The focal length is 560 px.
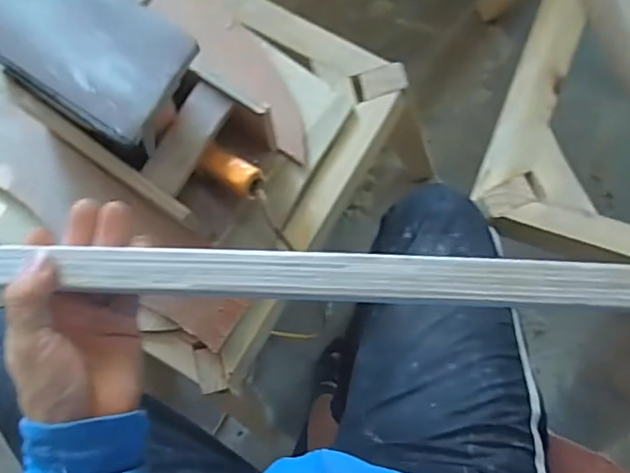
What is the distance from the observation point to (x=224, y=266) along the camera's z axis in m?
0.325

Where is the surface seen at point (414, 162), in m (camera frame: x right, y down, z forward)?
(0.157, -0.114, 0.969)

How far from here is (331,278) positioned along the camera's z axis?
32.7cm

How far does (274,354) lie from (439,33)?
2.293 ft

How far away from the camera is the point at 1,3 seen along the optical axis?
522mm

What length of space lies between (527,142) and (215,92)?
35.5cm

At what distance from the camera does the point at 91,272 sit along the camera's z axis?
327 millimetres

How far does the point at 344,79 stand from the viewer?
714 mm

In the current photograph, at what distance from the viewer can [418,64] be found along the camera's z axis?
3.936ft

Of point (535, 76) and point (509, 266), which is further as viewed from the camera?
point (535, 76)

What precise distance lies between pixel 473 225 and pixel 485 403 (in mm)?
206

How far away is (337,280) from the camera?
327 millimetres

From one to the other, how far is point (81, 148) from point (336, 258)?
0.390 metres

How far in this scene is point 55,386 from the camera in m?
0.306

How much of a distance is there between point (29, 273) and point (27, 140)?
0.423 meters

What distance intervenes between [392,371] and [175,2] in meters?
0.509

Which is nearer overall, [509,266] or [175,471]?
[509,266]

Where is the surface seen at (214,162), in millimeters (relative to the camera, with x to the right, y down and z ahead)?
(-106, -73, 592)

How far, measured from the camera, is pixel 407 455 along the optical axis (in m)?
0.493

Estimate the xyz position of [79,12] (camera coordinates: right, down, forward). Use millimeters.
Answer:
(-207, -192, 509)

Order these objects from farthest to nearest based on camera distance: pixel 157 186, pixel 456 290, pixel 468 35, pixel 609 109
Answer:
pixel 468 35
pixel 609 109
pixel 157 186
pixel 456 290

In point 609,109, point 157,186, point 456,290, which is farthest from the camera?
point 609,109

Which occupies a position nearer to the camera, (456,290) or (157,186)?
(456,290)
